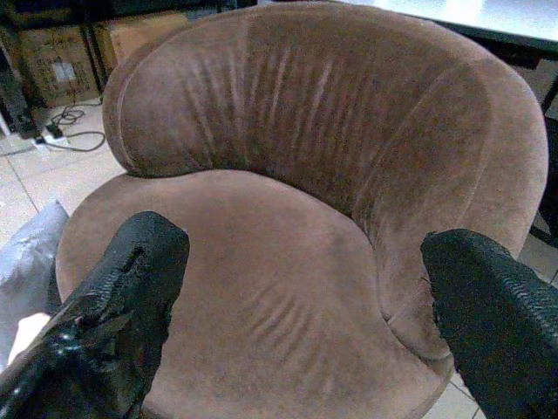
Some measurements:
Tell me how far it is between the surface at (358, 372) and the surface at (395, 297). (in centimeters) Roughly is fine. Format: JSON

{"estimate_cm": 12}

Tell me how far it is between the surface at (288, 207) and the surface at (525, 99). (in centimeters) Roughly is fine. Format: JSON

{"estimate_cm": 44}

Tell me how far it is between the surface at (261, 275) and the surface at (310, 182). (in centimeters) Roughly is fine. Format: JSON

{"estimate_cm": 28}

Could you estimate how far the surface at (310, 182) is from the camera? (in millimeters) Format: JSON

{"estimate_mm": 786}

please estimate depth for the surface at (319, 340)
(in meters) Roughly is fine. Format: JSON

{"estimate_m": 0.51}

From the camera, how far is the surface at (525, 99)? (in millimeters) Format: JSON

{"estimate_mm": 511}

